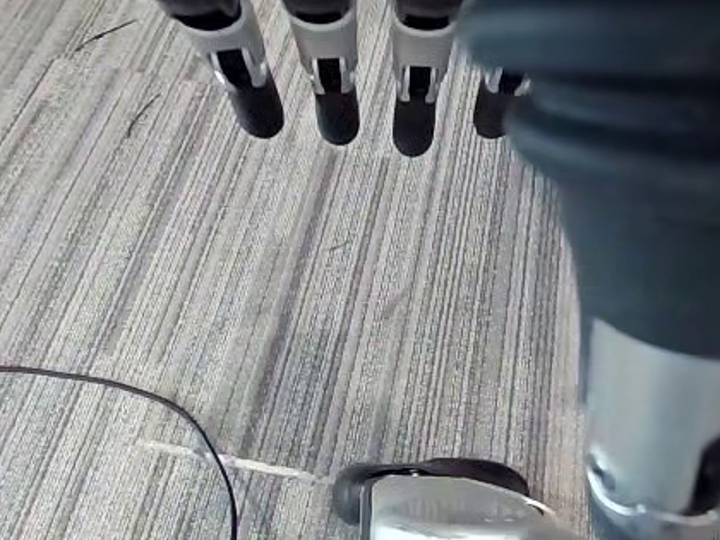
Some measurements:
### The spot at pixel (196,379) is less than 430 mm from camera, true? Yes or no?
No.

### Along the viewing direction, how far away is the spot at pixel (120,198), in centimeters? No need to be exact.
70 cm or so.

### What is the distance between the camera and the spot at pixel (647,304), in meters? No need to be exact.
Roughly 0.06 m from the viewpoint.

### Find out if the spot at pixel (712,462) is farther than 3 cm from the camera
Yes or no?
Yes.

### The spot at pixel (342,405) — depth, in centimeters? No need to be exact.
The depth is 57 cm.

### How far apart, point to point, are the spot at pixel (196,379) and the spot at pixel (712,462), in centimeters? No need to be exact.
roughly 59 cm

